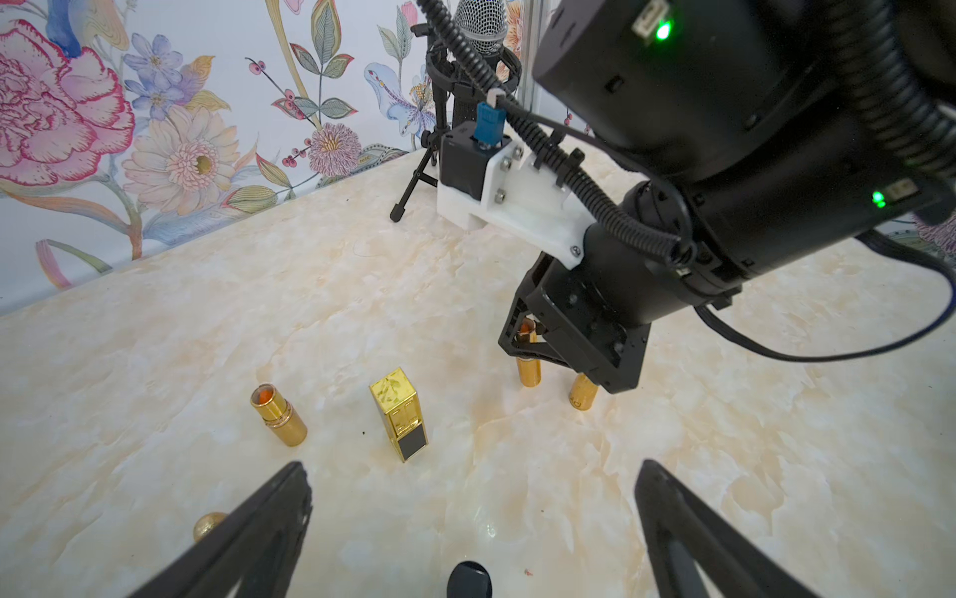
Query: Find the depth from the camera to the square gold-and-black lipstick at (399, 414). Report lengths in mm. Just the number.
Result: 214
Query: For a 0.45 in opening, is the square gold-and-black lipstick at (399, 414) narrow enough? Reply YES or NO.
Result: NO
